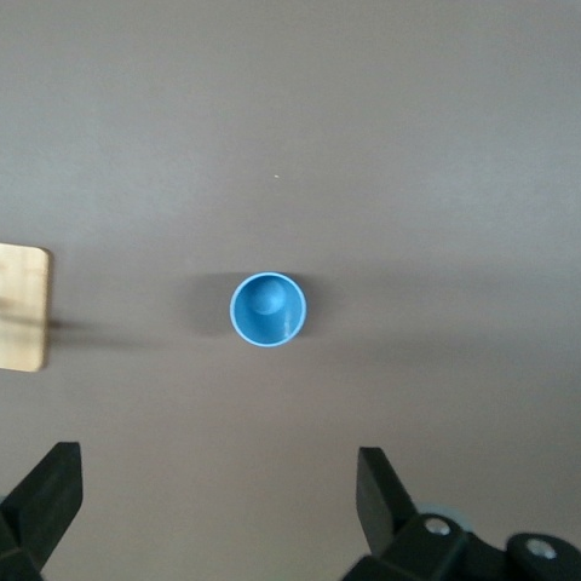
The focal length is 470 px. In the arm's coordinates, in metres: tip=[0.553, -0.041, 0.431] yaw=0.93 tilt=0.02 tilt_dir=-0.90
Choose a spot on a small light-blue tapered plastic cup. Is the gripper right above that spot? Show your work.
Small light-blue tapered plastic cup: at (268, 308)
Spot straight below the gripper: (242, 313)
Gap right in the image ≈ 0.031 m
Gap up in the image ≈ 0.001 m
Image right, in the arm's axes = (cos(yaw), sin(yaw)) = (cos(0.93), sin(0.93)) = (0.598, 0.802)
Image up, in the arm's axes = (-sin(yaw), cos(yaw)) = (-0.802, 0.598)
Move = gap right × image right + gap up × image up = 0.031 × (0.598, 0.802) + 0.001 × (-0.802, 0.598) = (0.018, 0.025) m
New position = tip + move = (0.553, -0.041) + (0.018, 0.025) = (0.571, -0.016) m
Length of the move = √(0.018² + 0.025²) = 0.031 m
Lined up (within 0.02 m)? 0.031 ≥ 0.02, so no
